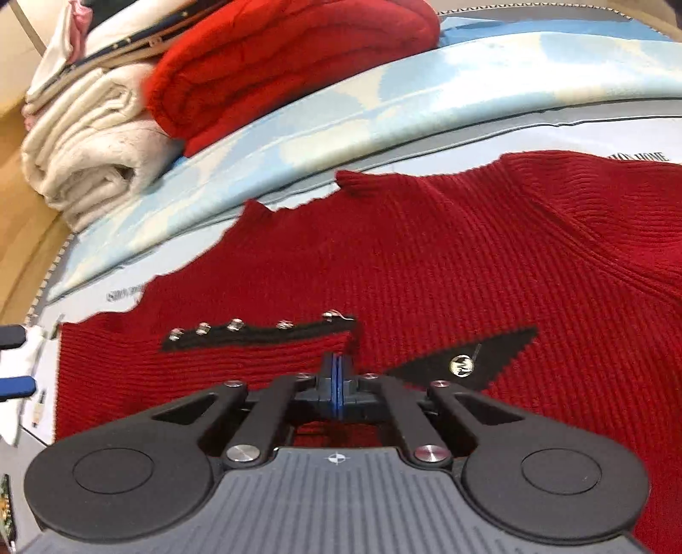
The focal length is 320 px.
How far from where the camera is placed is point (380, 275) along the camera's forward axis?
21.0 cm

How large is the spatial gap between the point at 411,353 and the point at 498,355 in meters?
0.049

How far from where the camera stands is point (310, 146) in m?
0.364

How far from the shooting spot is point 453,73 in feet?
1.181

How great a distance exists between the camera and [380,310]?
0.195 m

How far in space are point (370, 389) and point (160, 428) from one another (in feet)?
0.210

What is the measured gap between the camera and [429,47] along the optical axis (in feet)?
1.387

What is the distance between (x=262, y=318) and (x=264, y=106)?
470mm

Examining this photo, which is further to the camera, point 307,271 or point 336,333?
point 307,271

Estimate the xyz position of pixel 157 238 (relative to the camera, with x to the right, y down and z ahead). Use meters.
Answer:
(-0.264, -0.070, 0.411)

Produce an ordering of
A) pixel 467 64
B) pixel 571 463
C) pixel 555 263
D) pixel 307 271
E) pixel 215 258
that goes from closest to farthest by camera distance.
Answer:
pixel 571 463
pixel 555 263
pixel 307 271
pixel 215 258
pixel 467 64

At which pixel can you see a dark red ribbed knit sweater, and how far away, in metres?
(426, 264), 0.199 metres

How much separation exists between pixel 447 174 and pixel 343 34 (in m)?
0.372

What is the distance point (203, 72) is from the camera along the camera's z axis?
43.4cm

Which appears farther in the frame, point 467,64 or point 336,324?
point 467,64

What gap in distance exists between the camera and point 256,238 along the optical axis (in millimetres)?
285

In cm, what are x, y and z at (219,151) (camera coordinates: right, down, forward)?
(-22.2, -25.2, 53.2)

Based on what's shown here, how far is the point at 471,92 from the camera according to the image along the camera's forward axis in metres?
0.310
